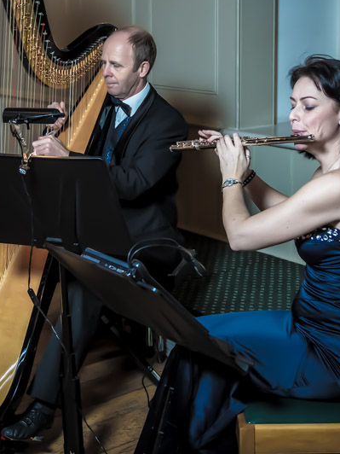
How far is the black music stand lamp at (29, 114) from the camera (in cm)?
205.5
